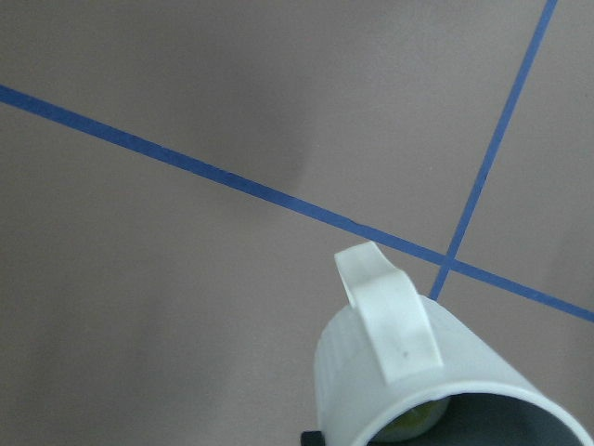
<question>Does the surface at (19, 50) or the surface at (186, 365) sit farther from the camera?</question>
<answer>surface at (186, 365)</answer>
<question>Which one is more distant from the lens: the surface at (406, 108) or the surface at (135, 155)?</question>
<answer>surface at (406, 108)</answer>
<question>Relative to the camera, is the surface at (226, 389) nearer than the surface at (490, 306)? Yes or no?</question>
<answer>Yes.</answer>
<question>Find the depth of the surface at (247, 285). Measure in cm. Number only.</question>
<answer>33.2</answer>
<question>Give the 3D distance separating the surface at (19, 50) and the surface at (406, 108). Measure in cm. Number only.</question>
<answer>27.0</answer>
